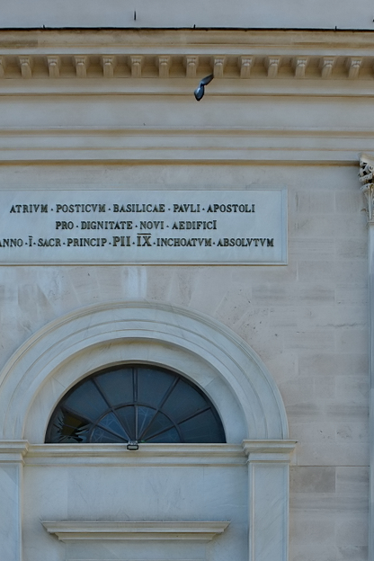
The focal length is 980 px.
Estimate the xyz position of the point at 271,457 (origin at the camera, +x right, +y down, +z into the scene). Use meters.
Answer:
(1.16, 2.43, 13.46)

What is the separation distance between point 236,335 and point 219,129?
2927 millimetres

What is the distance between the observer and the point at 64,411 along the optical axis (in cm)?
1394

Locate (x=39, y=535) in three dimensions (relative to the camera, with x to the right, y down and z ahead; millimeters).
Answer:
(-2050, 3535, 13373)

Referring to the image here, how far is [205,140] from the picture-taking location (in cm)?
1415

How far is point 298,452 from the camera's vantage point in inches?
537

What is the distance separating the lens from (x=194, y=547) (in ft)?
44.1

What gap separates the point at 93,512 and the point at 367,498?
12.5 feet

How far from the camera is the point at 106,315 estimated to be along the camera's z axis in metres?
13.8

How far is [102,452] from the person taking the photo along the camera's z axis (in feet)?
44.5

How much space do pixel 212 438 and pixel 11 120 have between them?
17.5ft

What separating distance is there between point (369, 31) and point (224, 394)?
212 inches

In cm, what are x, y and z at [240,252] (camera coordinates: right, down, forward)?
(75, -40, 1400)

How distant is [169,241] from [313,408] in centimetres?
310

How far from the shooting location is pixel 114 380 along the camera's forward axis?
1403 cm

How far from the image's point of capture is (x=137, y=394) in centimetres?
1399

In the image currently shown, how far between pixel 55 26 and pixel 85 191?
98.0 inches

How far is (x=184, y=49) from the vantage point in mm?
13725
